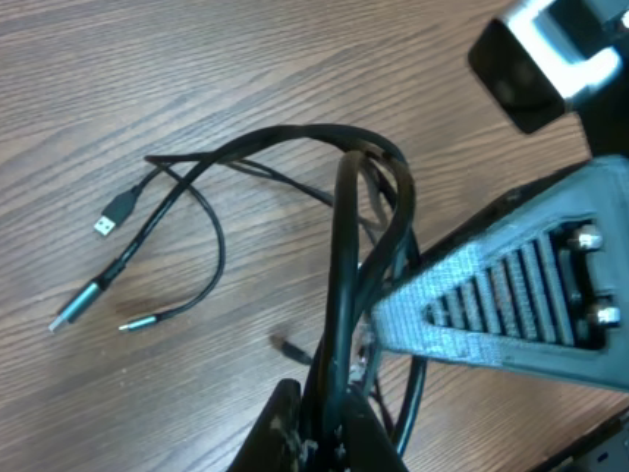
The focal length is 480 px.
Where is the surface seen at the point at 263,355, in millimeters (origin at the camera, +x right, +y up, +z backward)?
(-46, -109, -435)

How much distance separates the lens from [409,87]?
483mm

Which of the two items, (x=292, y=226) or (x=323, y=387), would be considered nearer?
(x=323, y=387)

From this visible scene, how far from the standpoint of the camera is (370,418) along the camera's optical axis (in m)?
0.075

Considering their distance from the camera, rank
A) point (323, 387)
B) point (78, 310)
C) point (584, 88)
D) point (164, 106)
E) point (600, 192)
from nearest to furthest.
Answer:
point (323, 387) < point (600, 192) < point (584, 88) < point (78, 310) < point (164, 106)

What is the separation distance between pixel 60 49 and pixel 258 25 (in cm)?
16.9

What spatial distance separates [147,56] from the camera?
41.4 cm

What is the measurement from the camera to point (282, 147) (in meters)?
0.444

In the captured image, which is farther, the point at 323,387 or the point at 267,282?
the point at 267,282

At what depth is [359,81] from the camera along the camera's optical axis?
0.467m

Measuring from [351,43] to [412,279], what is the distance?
1.273 ft

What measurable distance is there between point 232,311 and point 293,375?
3.32 inches

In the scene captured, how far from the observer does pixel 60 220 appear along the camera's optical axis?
1.284 feet

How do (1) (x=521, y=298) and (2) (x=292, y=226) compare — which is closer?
(1) (x=521, y=298)

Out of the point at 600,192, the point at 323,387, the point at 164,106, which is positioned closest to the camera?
the point at 323,387

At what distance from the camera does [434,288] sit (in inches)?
5.22

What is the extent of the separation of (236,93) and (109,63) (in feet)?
0.354

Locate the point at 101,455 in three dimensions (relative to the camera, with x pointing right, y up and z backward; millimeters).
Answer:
(-176, -182, -395)

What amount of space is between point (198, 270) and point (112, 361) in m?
0.102

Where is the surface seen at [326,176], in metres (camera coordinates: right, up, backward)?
(0.011, 0.057, -0.455)

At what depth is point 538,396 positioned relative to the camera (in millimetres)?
518

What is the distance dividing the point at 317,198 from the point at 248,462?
1.296ft

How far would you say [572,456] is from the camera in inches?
19.94
